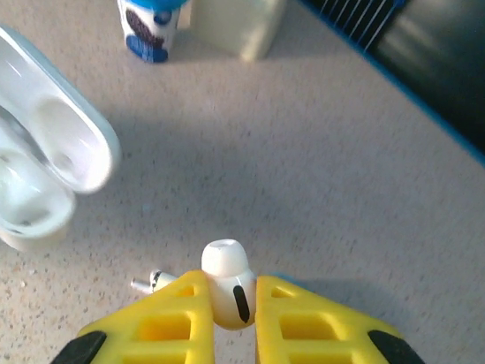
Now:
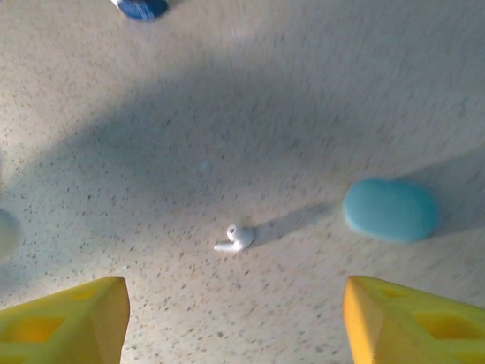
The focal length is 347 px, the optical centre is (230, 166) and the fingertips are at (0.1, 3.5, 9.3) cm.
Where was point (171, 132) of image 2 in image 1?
[128, 165]
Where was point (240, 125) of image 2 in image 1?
[191, 187]
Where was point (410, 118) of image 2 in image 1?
[317, 239]
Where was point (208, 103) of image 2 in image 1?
[171, 156]
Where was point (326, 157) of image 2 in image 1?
[249, 242]
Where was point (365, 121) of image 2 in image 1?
[287, 227]
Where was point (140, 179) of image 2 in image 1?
[82, 193]
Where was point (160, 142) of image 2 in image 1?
[115, 169]
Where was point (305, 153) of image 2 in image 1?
[234, 232]
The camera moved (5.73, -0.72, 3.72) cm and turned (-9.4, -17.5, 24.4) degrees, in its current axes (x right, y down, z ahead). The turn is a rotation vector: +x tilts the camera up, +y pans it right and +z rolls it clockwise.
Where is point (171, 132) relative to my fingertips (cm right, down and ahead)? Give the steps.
Match in image 1: (128, 165)
Lens distortion: small
With the camera's turn undone = (128, 165) rotated by (9.4, 17.5, -24.4) degrees = (230, 129)
Parallax in x = 230 - 171 = 59 px
Pixels from centre = 230 - 230 = 0 px
Depth = (focal length * move right - pixels from centre * move ahead) / parallax = (347 * 5.73 - 0 * 3.72) / 59 = (1988.31 - 0) / 59 = 1988.31 / 59 = 33.7 cm
Right of the camera = (x - centre x) * depth / focal length = (171 - 230) * 33.7 / 347 = -5.7 cm
Down from the camera = (y - centre y) * depth / focal length = (132 - 166) * 33.7 / 347 = -3.3 cm
Offset = (right, down, depth) - fingertips = (-5.7, -3.3, 33.7) - (0.1, 3.5, 9.3) = (-5.8, -6.8, 24.4) cm
Between the fingers? no
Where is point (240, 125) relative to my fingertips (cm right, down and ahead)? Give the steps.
Match in image 1: (191, 187)
Lens distortion: small
With the camera's turn undone = (191, 187) rotated by (9.4, 17.5, -24.4) degrees = (295, 123)
Parallax in x = 295 - 240 = 55 px
Pixels from centre = 295 - 230 = 65 px
Depth = (focal length * move right - pixels from centre * move ahead) / parallax = (347 * 5.73 - 65 * 3.72) / 55 = (1988.31 - 241.8) / 55 = 1746.51 / 55 = 31.8 cm
Right of the camera = (x - centre x) * depth / focal length = (240 - 230) * 31.8 / 347 = 0.9 cm
Down from the camera = (y - centre y) * depth / focal length = (125 - 166) * 31.8 / 347 = -3.8 cm
Offset = (right, down, depth) - fingertips = (0.9, -3.8, 31.8) - (0.1, 3.5, 9.3) = (0.8, -7.3, 22.5) cm
Between the fingers? no
